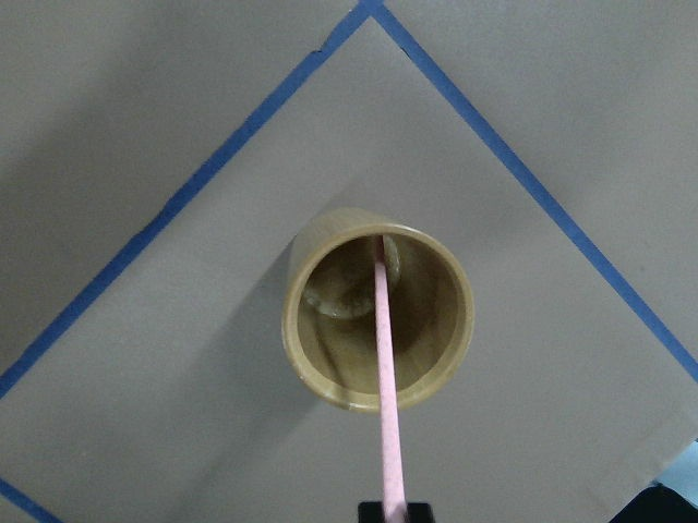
Work out how far the spot at (107, 483) is from the spot at (380, 204). In cm, please. Return JSON.
Answer: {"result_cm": 26.2}
Please tell me whether the spot at (542, 507) or the spot at (455, 89) is farther from the camera. Return JSON.
Answer: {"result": "spot at (542, 507)"}
Find the distance between the spot at (107, 483) and the camera. In cm, please. Return JSON.
Answer: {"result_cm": 34.0}
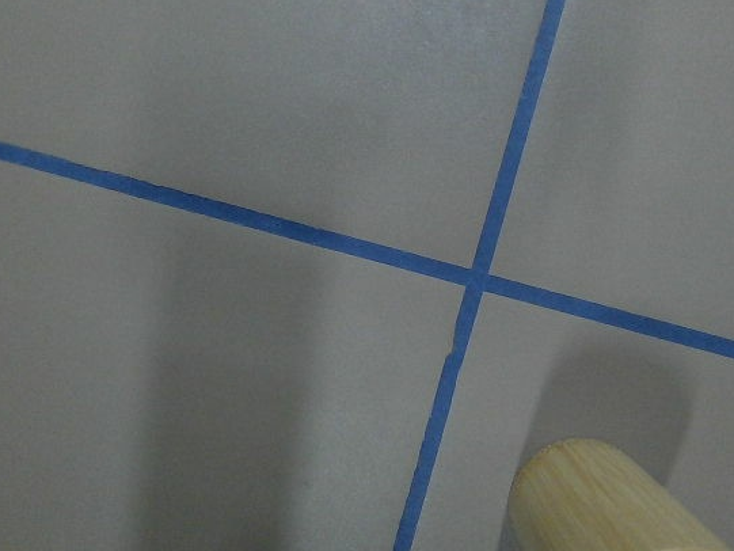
Work out how far the spot at (80, 543) is from the spot at (246, 536). In cm, please. Return JSON.
Answer: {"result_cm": 9.4}
Find the distance between the spot at (80, 543) and the camera. In cm, please. Return JSON.
Answer: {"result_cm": 36.4}
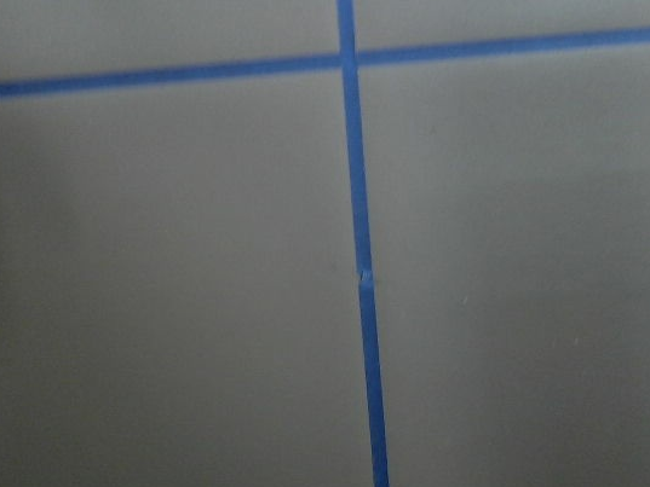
Work out how far the spot at (127, 225) is from the spot at (573, 219). In cm, please. Return JSON.
Answer: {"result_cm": 28.0}
Find the distance between the spot at (114, 283) and the camera. In cm, please. Return JSON.
Answer: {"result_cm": 35.4}
